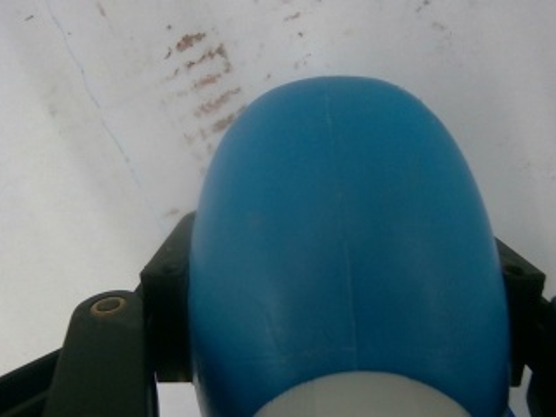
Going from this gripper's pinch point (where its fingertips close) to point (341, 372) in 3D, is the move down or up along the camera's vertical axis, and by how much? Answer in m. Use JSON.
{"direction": "down", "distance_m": 0.019}

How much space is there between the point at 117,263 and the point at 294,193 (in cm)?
21.8

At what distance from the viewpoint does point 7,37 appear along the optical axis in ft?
0.74

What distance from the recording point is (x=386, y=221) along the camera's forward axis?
6.9 centimetres

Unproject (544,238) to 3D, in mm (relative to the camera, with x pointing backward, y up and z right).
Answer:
(-234, -19, 170)

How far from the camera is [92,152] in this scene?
23.8 centimetres

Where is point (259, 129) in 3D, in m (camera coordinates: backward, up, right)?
(-0.081, 0.017, -0.004)

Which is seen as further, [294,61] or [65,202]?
[65,202]

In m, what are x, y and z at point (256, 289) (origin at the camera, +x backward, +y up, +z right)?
(-0.066, -0.014, -0.004)

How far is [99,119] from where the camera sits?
0.764 feet

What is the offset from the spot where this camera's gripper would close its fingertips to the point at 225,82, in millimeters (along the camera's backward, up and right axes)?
(-110, 82, -44)

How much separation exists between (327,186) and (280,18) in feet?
0.58

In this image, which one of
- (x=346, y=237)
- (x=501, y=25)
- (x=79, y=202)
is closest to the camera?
(x=346, y=237)

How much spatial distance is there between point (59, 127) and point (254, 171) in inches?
8.30

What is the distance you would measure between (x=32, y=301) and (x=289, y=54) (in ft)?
0.78

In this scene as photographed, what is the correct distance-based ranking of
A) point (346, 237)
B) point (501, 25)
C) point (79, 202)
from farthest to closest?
point (79, 202) > point (501, 25) > point (346, 237)

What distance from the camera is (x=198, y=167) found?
0.774 feet

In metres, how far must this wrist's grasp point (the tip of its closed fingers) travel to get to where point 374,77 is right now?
0.14

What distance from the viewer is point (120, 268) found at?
0.26 m

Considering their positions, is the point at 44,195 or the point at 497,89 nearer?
the point at 497,89

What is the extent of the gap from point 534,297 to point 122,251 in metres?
0.23

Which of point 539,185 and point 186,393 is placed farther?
point 186,393

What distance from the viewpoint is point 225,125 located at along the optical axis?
229 millimetres

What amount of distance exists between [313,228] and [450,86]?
0.629ft

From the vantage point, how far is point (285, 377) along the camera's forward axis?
0.06 m

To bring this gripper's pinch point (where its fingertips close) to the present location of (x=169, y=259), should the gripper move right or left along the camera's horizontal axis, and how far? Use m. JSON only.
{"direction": "left", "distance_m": 0.036}

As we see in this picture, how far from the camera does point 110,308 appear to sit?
0.236 feet
